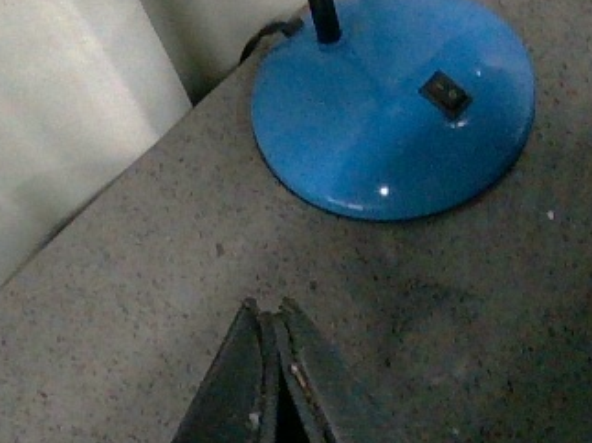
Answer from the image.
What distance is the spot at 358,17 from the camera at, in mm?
379 mm.
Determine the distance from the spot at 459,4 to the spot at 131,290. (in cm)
22.0 cm.
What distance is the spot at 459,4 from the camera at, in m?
0.380 m.
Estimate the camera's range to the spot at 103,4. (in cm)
30.9 cm.
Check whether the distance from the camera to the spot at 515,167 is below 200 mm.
Nope.
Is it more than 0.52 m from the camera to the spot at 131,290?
Nope.
